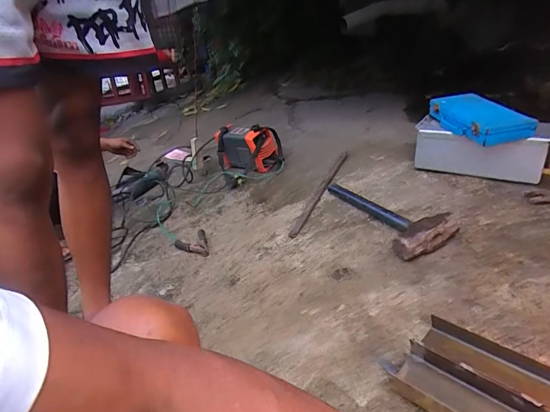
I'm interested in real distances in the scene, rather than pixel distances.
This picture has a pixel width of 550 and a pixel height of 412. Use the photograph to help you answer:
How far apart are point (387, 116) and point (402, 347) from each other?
1.21 metres

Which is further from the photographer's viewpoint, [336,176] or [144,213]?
[144,213]

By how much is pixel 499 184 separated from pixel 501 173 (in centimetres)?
3.2

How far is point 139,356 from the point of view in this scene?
9.42 inches

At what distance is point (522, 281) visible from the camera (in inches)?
28.38

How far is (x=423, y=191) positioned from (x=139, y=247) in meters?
0.88

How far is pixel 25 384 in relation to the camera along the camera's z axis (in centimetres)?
18.5

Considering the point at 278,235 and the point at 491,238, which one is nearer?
the point at 491,238

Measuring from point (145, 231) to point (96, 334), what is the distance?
108.8 cm

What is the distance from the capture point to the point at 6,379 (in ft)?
0.59

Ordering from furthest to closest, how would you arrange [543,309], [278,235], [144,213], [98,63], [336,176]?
[144,213]
[336,176]
[278,235]
[543,309]
[98,63]

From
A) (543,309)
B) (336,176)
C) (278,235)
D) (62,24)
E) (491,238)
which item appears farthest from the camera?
(336,176)

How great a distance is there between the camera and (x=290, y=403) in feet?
0.84

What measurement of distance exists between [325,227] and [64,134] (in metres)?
0.66

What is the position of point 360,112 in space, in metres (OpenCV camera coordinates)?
(0.387, -0.424, 1.709)

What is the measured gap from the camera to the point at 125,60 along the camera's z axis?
60.5cm

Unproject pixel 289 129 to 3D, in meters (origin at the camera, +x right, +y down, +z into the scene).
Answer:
(0.063, -0.336, 1.661)

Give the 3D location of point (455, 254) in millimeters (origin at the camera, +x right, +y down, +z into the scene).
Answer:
(395, 106, 827)

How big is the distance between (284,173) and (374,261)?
575 mm

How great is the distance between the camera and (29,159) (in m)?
0.47

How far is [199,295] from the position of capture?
937mm

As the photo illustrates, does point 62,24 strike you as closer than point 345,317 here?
Yes

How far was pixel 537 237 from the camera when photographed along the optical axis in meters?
0.83
